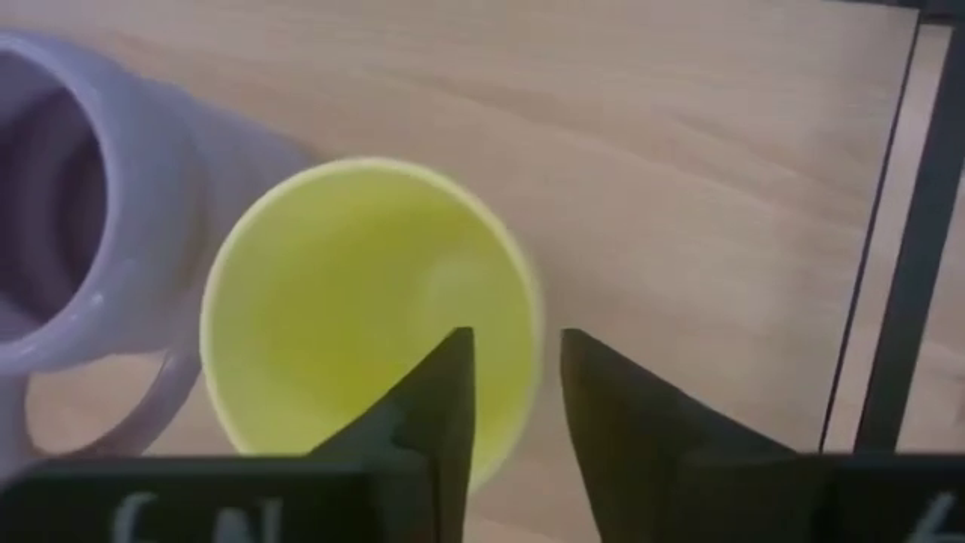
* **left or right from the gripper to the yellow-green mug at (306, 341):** left
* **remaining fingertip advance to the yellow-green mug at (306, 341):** 0.04 m
